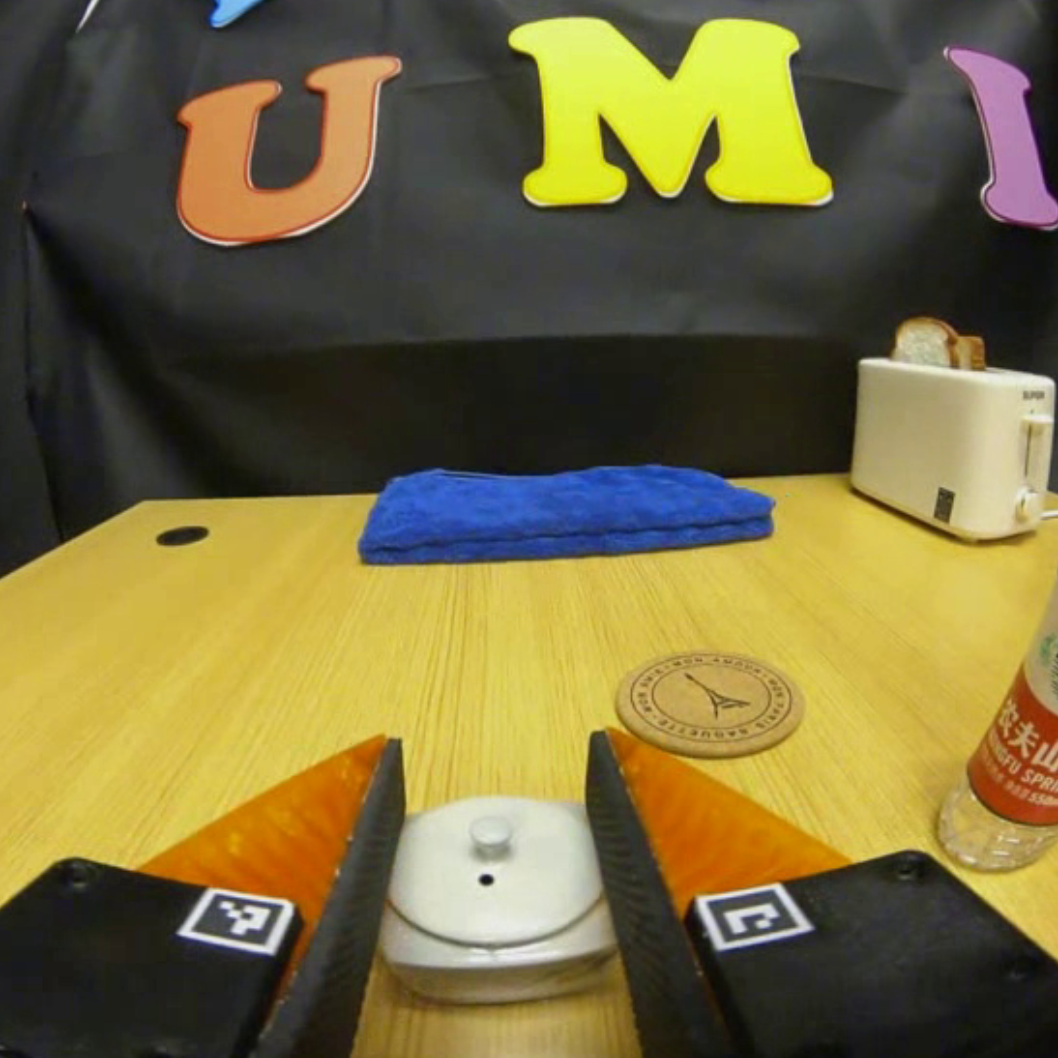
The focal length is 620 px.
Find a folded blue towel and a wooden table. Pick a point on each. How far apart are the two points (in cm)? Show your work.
Folded blue towel: at (563, 511), depth ≈ 47.0 cm
Wooden table: at (122, 675), depth ≈ 28.9 cm
Offset in the image plane ≈ 28.1 cm
Depth offset = 47.0 - 28.9 = 18.1 cm
Distance = √(offset in the image plane² + depth offset²) = √(28.1² + 18.1²) = 33.4 cm
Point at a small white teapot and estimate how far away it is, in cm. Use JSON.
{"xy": [499, 904], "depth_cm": 7.9}
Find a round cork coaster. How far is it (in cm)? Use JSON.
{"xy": [710, 703], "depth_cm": 25.4}
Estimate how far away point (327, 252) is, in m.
0.60
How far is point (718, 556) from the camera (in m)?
0.43
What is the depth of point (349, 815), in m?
0.10
